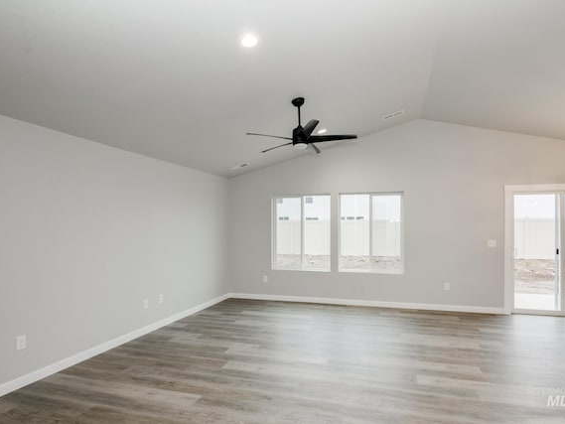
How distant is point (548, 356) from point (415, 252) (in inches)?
99.0

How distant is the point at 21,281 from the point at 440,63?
487 cm

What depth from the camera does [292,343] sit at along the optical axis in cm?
442

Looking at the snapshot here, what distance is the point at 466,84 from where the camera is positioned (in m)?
4.33

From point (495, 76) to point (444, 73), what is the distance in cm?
55

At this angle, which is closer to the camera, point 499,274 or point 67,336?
point 67,336

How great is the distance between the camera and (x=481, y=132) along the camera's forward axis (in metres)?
5.91

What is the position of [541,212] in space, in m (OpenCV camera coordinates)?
(4.41, 0.00, 5.82)

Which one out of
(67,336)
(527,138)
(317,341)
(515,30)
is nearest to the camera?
(515,30)

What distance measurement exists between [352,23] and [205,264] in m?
4.80

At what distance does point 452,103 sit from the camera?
5.06 meters

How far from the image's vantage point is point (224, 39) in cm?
262

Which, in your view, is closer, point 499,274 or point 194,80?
point 194,80

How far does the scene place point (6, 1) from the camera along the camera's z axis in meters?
1.86

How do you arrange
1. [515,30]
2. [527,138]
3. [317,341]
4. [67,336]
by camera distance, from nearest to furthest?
1. [515,30]
2. [67,336]
3. [317,341]
4. [527,138]

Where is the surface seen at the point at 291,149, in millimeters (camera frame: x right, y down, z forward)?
(162, -1126, 6164)

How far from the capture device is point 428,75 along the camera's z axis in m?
4.22

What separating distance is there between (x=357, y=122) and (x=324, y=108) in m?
1.17

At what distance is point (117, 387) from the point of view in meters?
3.23

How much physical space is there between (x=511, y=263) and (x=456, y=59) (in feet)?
12.6

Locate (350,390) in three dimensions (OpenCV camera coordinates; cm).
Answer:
(62, 164, 314)

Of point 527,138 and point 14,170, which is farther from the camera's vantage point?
point 527,138

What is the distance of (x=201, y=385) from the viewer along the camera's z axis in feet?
10.7
